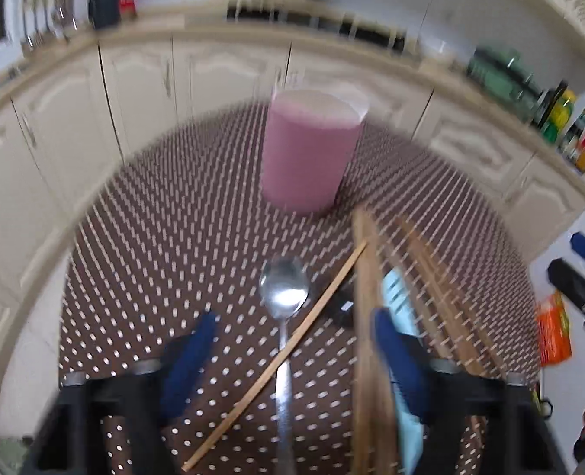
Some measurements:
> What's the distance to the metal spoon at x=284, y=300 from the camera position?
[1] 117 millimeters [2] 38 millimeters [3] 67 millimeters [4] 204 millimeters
4
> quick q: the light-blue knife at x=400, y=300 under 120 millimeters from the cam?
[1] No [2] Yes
1
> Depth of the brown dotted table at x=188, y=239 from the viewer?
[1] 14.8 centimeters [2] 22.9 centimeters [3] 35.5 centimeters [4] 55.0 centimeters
2
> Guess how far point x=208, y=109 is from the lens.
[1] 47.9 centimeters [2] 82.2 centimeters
2
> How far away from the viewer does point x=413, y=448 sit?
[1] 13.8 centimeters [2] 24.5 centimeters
1
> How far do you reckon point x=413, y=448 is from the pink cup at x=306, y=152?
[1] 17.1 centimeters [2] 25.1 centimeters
2
